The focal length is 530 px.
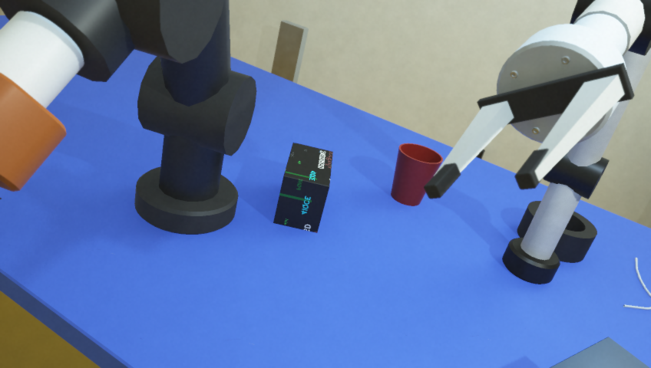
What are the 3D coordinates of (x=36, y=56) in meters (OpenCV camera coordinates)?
(-0.165, -0.073, 0.305)

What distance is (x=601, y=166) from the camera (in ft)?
2.28

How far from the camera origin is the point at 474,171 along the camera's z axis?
1.12m

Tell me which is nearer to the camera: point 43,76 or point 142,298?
point 43,76

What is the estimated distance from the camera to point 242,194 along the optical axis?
0.81 metres

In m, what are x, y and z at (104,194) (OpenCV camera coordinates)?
(-0.300, 0.014, 0.724)

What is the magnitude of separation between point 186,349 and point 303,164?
0.33 meters

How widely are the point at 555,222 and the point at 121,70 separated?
3.027 feet

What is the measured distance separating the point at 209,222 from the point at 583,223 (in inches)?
24.15

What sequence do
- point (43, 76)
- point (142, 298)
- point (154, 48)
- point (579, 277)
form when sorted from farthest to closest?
1. point (579, 277)
2. point (142, 298)
3. point (154, 48)
4. point (43, 76)

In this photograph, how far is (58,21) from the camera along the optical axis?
1.012ft

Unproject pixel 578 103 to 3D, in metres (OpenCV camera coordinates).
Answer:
(0.141, -0.045, 0.298)

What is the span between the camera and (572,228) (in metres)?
0.91

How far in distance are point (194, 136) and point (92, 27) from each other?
1.090ft

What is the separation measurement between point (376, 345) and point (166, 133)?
0.35 meters

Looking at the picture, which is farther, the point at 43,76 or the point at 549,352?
the point at 549,352

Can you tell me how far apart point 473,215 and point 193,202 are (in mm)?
491

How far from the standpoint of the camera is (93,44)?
31.3cm

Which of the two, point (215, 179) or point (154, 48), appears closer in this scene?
point (154, 48)

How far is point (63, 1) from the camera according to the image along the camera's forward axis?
0.985 feet

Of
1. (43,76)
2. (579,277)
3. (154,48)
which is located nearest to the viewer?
(43,76)

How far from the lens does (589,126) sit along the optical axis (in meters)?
0.28

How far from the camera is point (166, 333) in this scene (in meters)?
0.53
